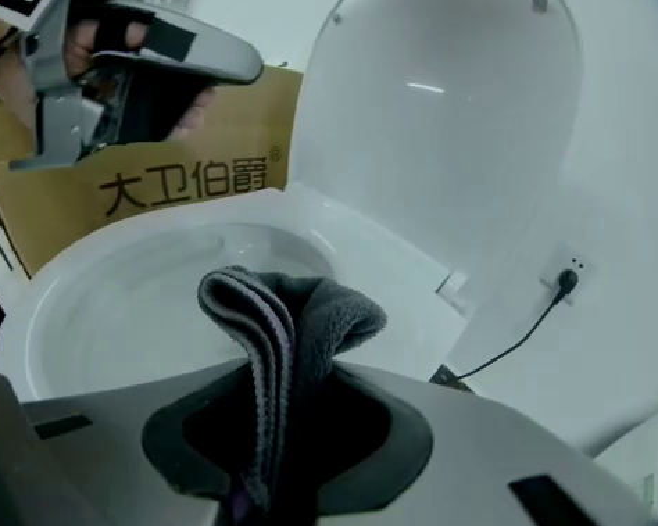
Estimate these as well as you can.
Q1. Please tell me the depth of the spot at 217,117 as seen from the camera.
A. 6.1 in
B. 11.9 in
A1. B

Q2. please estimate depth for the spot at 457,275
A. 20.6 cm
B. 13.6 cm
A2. A

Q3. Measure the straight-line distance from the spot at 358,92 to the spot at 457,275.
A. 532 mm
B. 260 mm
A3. B

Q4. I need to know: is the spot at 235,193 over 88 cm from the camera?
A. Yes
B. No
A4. B

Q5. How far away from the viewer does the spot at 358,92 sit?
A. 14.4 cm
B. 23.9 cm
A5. B

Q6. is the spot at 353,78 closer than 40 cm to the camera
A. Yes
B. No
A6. A

